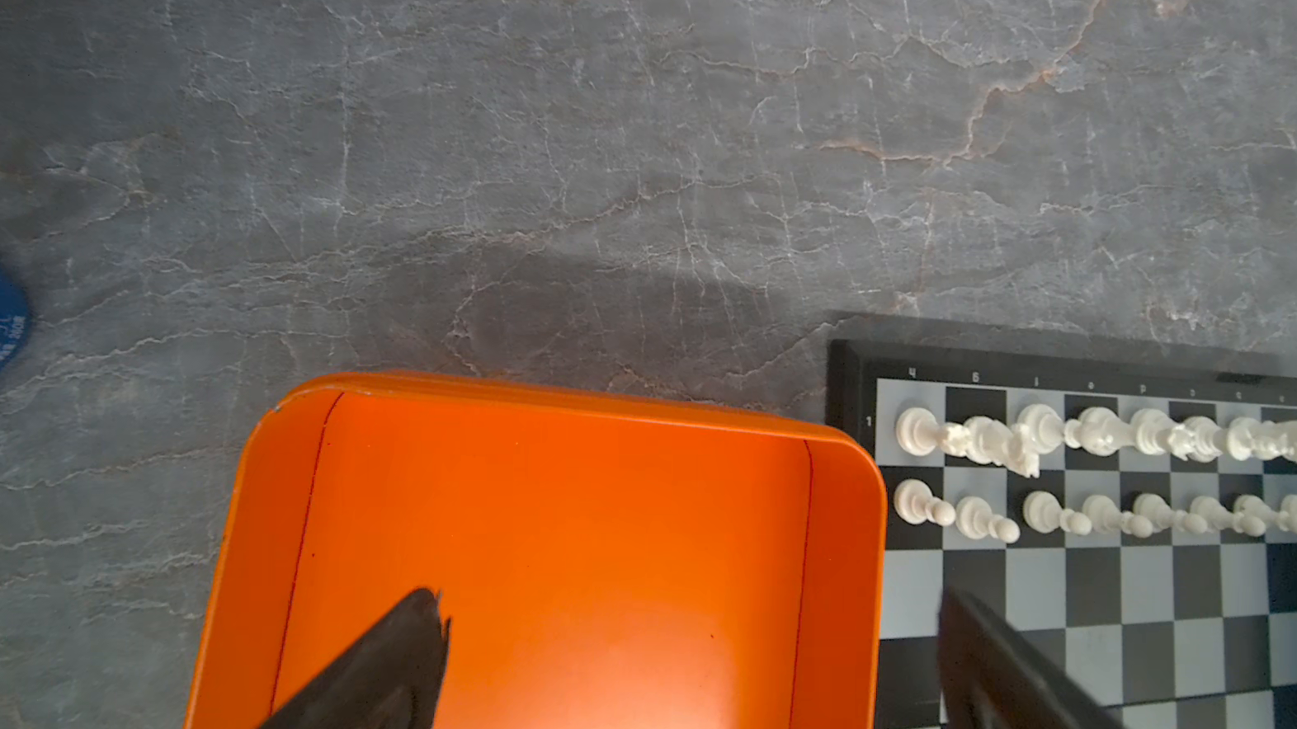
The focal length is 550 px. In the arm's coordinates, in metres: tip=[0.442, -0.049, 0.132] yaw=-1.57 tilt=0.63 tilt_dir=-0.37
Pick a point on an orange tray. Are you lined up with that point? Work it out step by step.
Orange tray: at (645, 545)
Where the gripper would land if lowered straight down: (607, 480)
Gap right in the picture ≈ 0.015 m
Gap up in the picture ≈ -0.024 m
Picture right, in the arm's axes = (cos(yaw), sin(yaw)) = (cos(-1.57), sin(-1.57)) = (0.001, -1.000)
Picture up, in the arm's axes = (-sin(yaw), cos(yaw)) = (1.000, 0.001)
Move = gap right · picture right + gap up · picture up = 0.015 · (0.001, -1.000) + (-0.024) · (1.000, 0.001) = (-0.024, -0.015) m
Goal = tip + move = (0.442, -0.049) + (-0.024, -0.015) = (0.418, -0.064) m
Length of the move = √((-0.024)² + (-0.015)²) = 0.028 m
Lined up (within 0.02 m)? 0.028 ≥ 0.02, so no
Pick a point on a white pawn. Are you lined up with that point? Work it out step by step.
White pawn: at (1047, 518)
Where the gripper would land if lowered straight down: (607, 480)
Gap right in the picture ≈ 0.184 m
Gap up in the picture ≈ -0.020 m
Picture right, in the arm's axes = (cos(yaw), sin(yaw)) = (cos(-1.57), sin(-1.57)) = (0.001, -1.000)
Picture up, in the arm's axes = (-sin(yaw), cos(yaw)) = (1.000, 0.001)
Move = gap right · picture right + gap up · picture up = 0.184 · (0.001, -1.000) + (-0.020) · (1.000, 0.001) = (-0.020, -0.184) m
Goal = tip + move = (0.442, -0.049) + (-0.020, -0.184) = (0.422, -0.233) m
Length of the move = √((-0.020)² + (-0.184)²) = 0.185 m
Lined up (within 0.02 m)? 0.185 ≥ 0.02, so no
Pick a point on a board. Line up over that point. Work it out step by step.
Board: at (1179, 621)
Where the gripper would land if lowered straight down: (607, 480)
Gap right in the picture ≈ 0.264 m
Gap up in the picture ≈ -0.071 m
Picture right, in the arm's axes = (cos(yaw), sin(yaw)) = (cos(-1.57), sin(-1.57)) = (0.001, -1.000)
Picture up, in the arm's axes = (-sin(yaw), cos(yaw)) = (1.000, 0.001)
Move = gap right · picture right + gap up · picture up = 0.264 · (0.001, -1.000) + (-0.071) · (1.000, 0.001) = (-0.071, -0.264) m
Goal = tip + move = (0.442, -0.049) + (-0.071, -0.264) = (0.371, -0.313) m
Length of the move = √((-0.071)² + (-0.264)²) = 0.273 m
Already lined up (within 0.02 m)? 0.273 ≥ 0.02, so no
